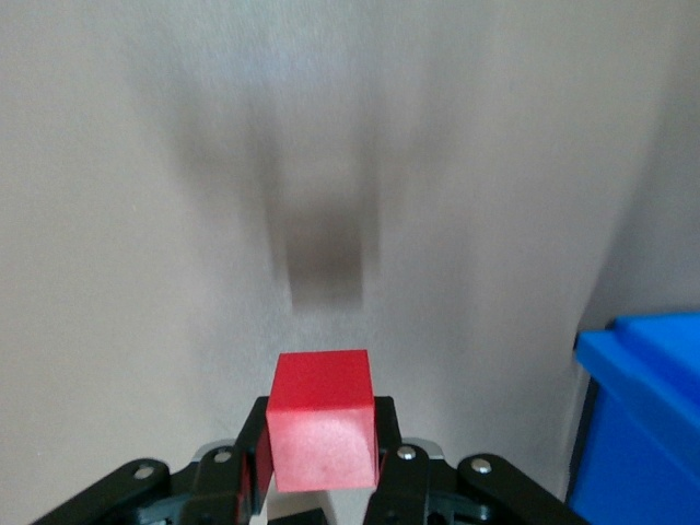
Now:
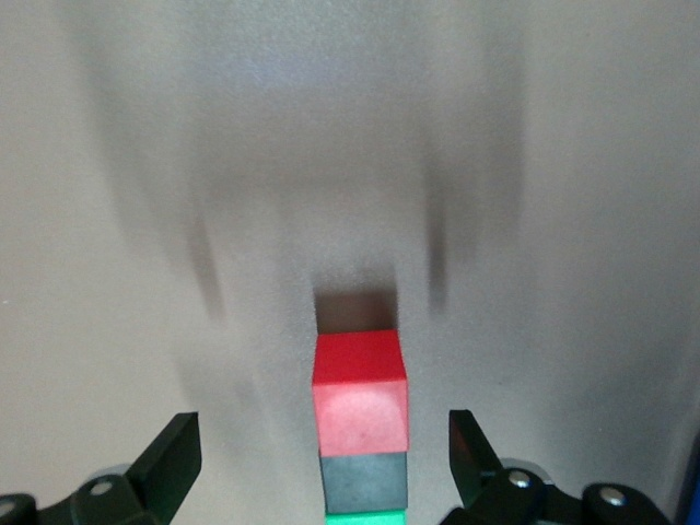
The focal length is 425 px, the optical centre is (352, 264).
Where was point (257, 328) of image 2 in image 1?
hidden
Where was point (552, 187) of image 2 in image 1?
[451, 390]
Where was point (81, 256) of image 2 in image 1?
[104, 425]
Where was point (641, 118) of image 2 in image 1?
[510, 352]
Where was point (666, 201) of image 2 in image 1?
[527, 398]
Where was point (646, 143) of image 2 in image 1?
[514, 366]
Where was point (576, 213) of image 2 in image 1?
[467, 405]
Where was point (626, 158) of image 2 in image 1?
[500, 373]
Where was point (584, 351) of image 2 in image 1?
hidden
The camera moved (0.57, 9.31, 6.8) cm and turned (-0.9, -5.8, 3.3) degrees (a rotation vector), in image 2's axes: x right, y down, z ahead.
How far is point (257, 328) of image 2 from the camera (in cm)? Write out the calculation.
Same point in image 1: hidden, so can't triangulate
Estimated depth ≈ 18.4 cm
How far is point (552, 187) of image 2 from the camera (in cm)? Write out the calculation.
Same point in image 1: (451, 390)
Lens distortion: small
Without the rotation = (451, 390) rotated by (0.9, 5.8, -3.3) degrees = (504, 379)
Parallax in y = 379 - 187 = 192 px
Pixels from centre = 379 - 264 = 115 px
Depth = (focal length · move down - pixels from centre · move ahead) / parallax = (425 · 9.31 - 115 · 6.8) / 192 = (3956.75 - 782) / 192 = 3174.75 / 192 = 16.5 cm
